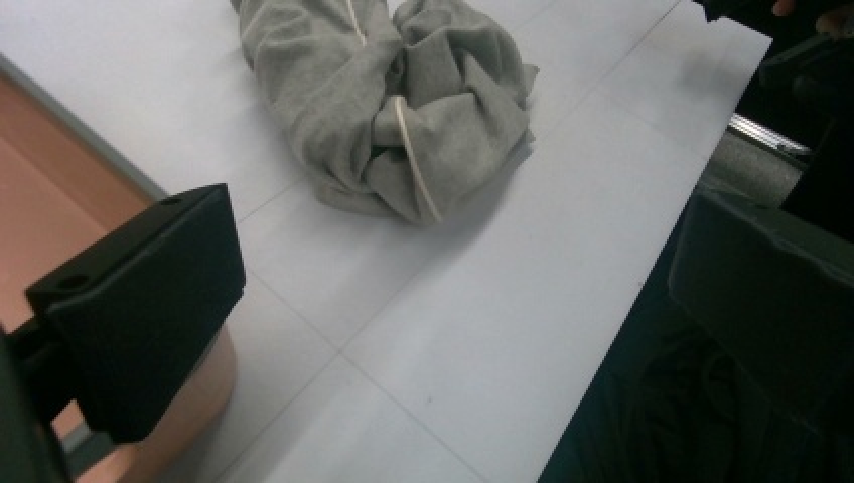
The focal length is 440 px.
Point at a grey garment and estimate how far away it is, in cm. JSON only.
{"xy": [377, 105], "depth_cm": 21.1}
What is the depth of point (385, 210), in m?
0.25
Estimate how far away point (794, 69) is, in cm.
30.1
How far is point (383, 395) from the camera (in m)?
0.20
